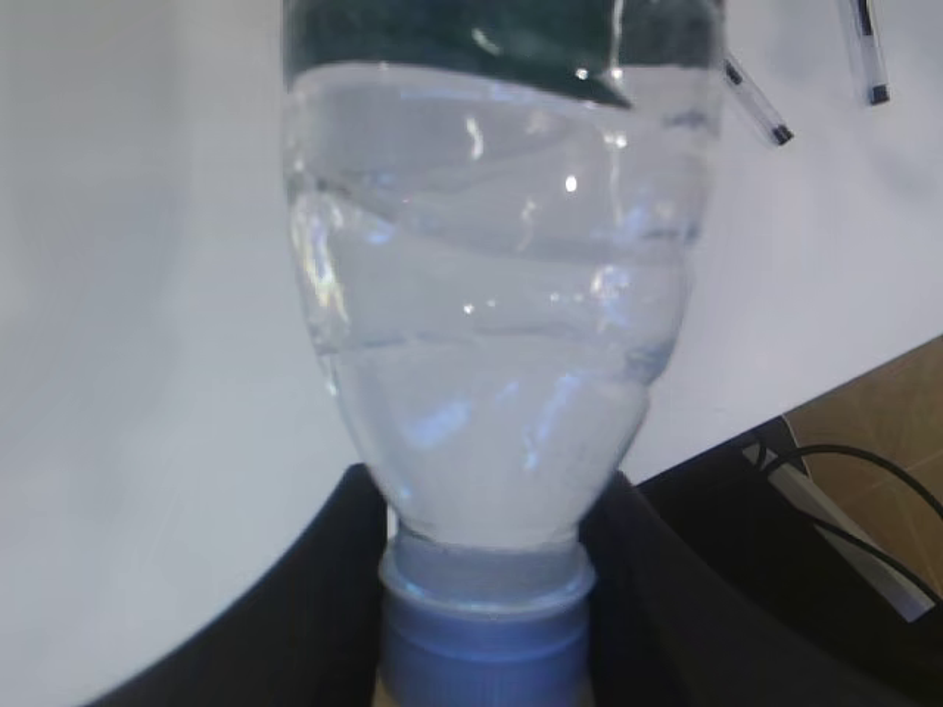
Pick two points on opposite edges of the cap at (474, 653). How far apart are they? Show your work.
True size ≈ 2.7 cm
Endpoints: (384, 649), (585, 658)
Size in the image = √((585 - 384)² + (658 - 649)²) = 201 px
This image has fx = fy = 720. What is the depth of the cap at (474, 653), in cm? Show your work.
Distance = focal length · true size / size in the image = 720 · 2.7 / 201 = 9.7 cm
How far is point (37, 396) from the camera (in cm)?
34.7
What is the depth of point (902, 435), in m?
1.132
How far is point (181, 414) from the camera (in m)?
0.353
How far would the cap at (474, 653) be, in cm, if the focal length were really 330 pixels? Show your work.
Distance = focal length · true size / size in the image = 330 · 2.7 / 201 = 4.4 cm
